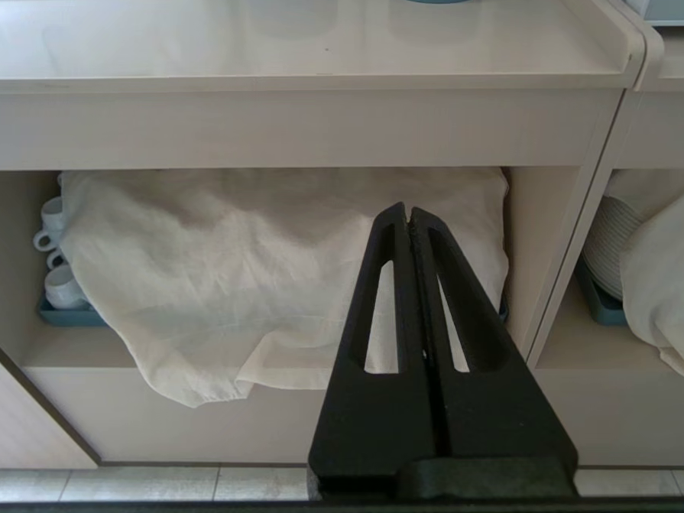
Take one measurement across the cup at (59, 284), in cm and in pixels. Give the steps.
Actual span ≈ 7.4 cm
Edge pixels: (52, 270), (72, 309)
Apparent span = √((72 - 52)² + (309 - 270)²) = 44 px
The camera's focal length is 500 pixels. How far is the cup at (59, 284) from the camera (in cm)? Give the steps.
Depth = focal length · actual span / apparent span = 500 · 7.4 / 44 = 84.1 cm
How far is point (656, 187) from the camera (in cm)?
71.3
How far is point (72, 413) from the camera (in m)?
0.91
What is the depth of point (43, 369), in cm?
81.3
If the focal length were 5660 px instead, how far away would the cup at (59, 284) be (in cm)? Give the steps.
Depth = focal length · actual span / apparent span = 5660 · 7.4 / 44 = 951.9 cm
